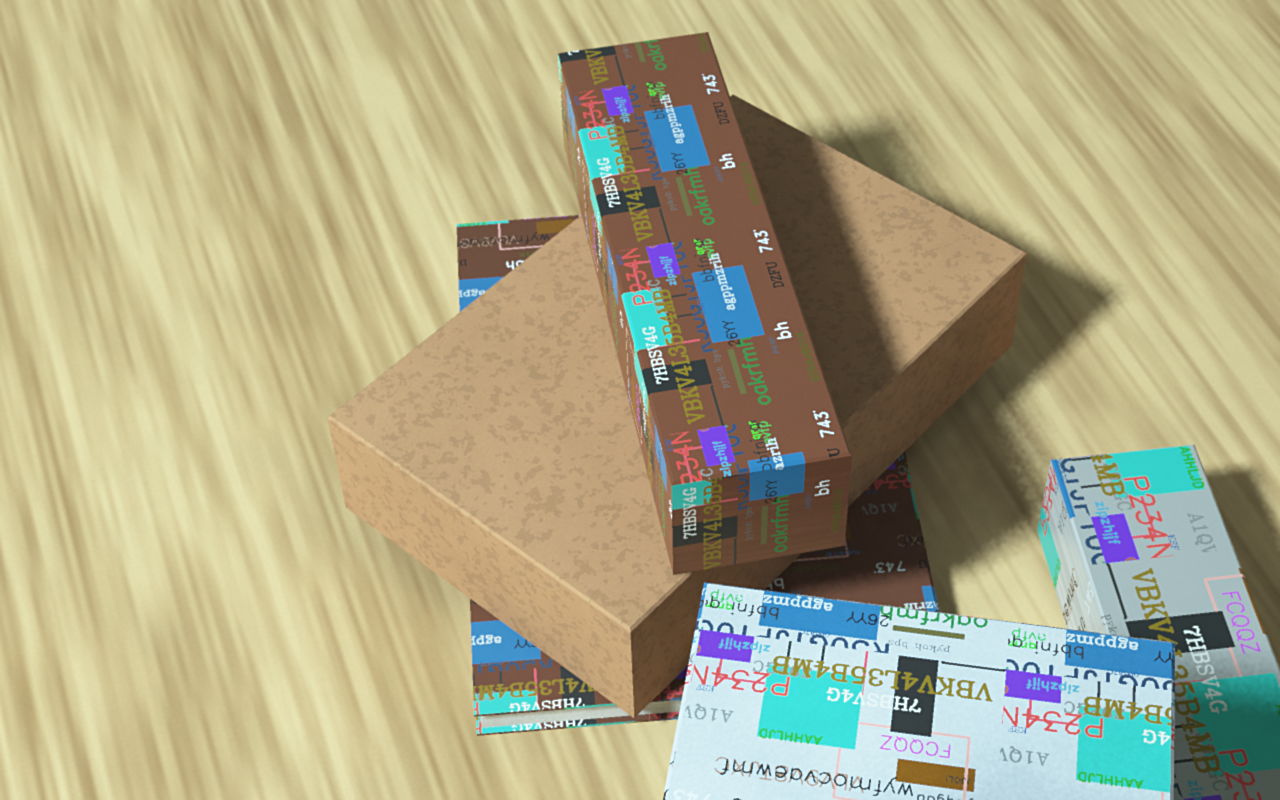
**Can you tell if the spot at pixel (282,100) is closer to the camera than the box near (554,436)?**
No

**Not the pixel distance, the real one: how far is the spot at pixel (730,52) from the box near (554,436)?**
The distance is about 9.9 inches.

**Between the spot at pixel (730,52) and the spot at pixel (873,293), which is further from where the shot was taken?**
That's the spot at pixel (730,52).

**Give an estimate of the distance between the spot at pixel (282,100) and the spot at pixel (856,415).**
About 11.6 inches, straight-line.

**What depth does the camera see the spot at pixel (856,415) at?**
Around 24.4 inches.

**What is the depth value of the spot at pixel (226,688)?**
The spot at pixel (226,688) sits about 24.7 inches away.

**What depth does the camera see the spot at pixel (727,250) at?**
Maybe 23.9 inches.

